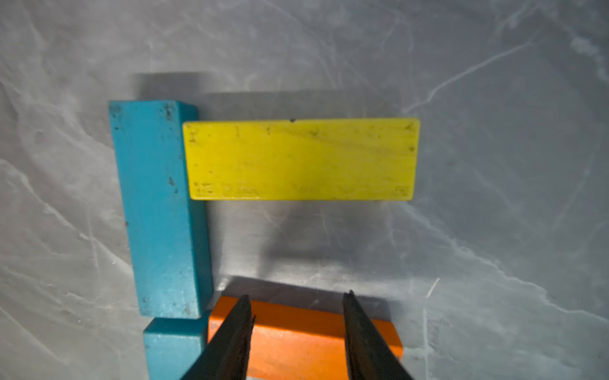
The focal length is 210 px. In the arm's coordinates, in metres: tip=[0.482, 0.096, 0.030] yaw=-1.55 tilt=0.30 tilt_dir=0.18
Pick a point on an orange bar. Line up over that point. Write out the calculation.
Orange bar: pixel (297, 332)
Spot straight below the gripper: (300, 286)
Error right in the image ~ -0.001 m
Error up in the image ~ -0.013 m
Image right, in the arm's axes = (cos(yaw), sin(yaw)) = (cos(-1.55), sin(-1.55)) = (0.021, -1.000)
Image up, in the arm's axes = (-sin(yaw), cos(yaw)) = (1.000, 0.021)
Move = error right * image right + error up * image up = -0.001 * (0.021, -1.000) + (-0.013) * (1.000, 0.021) = (-0.013, 0.001) m
Target = tip + move = (0.482, 0.096) + (-0.013, 0.001) = (0.469, 0.097) m
Length of the move = sqrt((-0.013)**2 + 0.001**2) = 0.013 m
Lined up before moving (within 0.02 m)? 0.013 < 0.02, so yes
